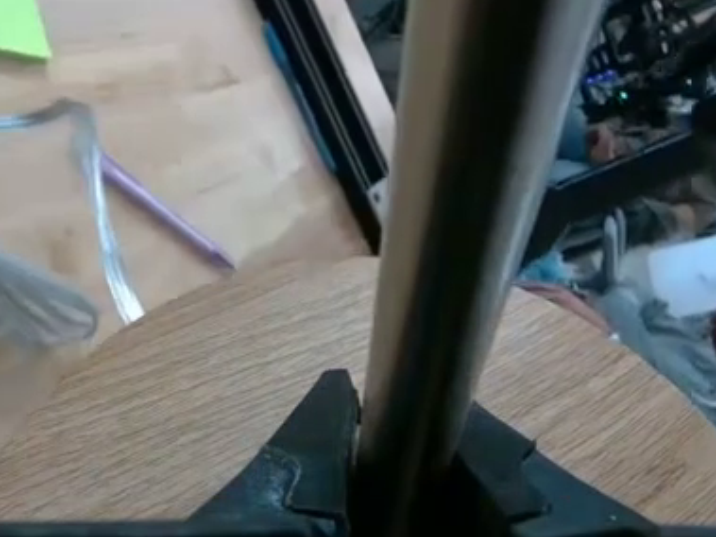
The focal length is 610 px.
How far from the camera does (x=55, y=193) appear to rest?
0.360 metres

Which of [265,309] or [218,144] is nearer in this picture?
[265,309]

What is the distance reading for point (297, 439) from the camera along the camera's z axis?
0.250ft

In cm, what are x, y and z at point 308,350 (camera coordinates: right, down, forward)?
(-1.0, 1.7, 12.2)

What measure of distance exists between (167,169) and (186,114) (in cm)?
5.6

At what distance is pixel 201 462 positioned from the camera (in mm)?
100

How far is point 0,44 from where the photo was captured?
0.349 meters

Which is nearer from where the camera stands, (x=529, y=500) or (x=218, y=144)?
(x=529, y=500)

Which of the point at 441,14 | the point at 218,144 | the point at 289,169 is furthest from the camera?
the point at 289,169

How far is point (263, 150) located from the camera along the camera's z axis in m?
0.532

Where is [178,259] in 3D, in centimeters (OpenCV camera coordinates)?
(-12.5, -0.6, 42.1)

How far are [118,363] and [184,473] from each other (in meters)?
0.028

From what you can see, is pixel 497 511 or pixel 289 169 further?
pixel 289 169

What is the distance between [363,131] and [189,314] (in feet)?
1.784

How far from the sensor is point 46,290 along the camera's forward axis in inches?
12.98

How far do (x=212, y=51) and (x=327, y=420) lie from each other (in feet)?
1.603

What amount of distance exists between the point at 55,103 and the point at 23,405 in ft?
0.613

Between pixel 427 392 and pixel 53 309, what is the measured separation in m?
0.322

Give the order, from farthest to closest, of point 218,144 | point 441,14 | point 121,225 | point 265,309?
point 218,144
point 121,225
point 265,309
point 441,14

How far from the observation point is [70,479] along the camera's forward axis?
0.097 metres

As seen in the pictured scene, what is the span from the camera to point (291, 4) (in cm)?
60.1

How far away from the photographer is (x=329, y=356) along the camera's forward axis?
0.122 metres

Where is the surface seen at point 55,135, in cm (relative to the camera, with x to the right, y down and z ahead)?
(-18.6, -8.2, 37.1)
